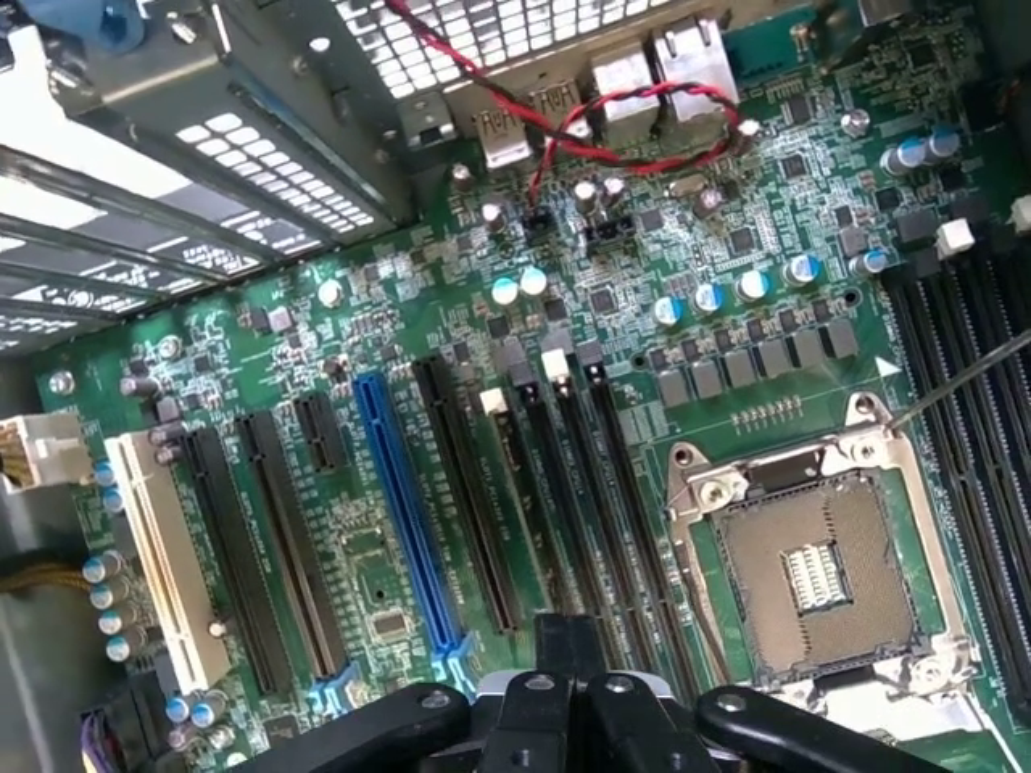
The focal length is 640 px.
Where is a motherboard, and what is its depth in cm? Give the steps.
Position in the image: (606, 401)
Opposite edges: (42, 393), (914, 388)
Apparent span = √((914 − 42)² + (393 − 388)²) = 872 px
Actual span ≈ 28.7 cm
Depth = focal length × actual span / apparent span = 640 × 28.7 / 872 = 21.1 cm
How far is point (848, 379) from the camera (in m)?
0.193
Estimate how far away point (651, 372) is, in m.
0.199
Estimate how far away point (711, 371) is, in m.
0.191
